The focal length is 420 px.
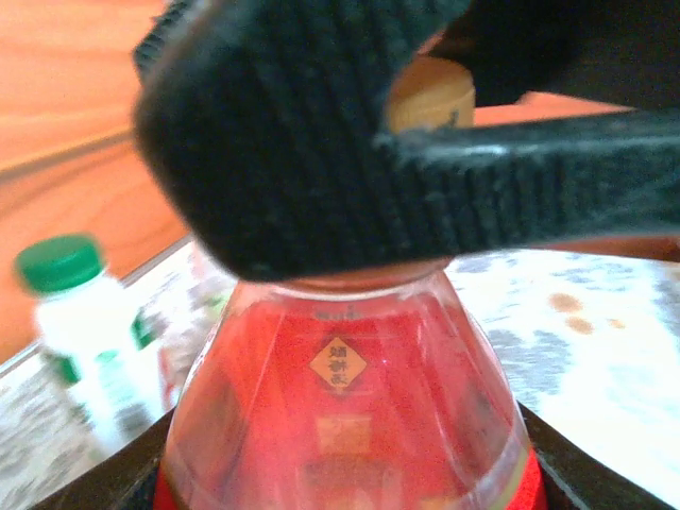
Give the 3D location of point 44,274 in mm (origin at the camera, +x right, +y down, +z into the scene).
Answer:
(-155, 11, 214)

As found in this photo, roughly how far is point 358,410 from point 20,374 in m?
0.516

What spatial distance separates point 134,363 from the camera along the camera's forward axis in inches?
9.82

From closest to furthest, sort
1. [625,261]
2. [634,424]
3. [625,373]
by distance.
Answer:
1. [634,424]
2. [625,373]
3. [625,261]

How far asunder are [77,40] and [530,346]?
0.645 meters

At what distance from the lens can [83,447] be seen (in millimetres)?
349

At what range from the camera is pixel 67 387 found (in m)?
0.236

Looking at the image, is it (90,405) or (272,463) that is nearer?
(272,463)

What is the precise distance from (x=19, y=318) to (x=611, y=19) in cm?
61.5

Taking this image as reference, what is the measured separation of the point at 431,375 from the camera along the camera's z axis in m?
0.066

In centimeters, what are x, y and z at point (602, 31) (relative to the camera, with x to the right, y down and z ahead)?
(4.9, -4.1, 7.6)

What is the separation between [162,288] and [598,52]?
0.571m

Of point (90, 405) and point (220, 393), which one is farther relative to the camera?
point (90, 405)

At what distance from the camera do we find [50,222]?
51.9cm

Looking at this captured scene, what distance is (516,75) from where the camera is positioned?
9.2 cm

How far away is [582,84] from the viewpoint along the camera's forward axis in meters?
0.087

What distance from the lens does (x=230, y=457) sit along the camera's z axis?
0.061 meters

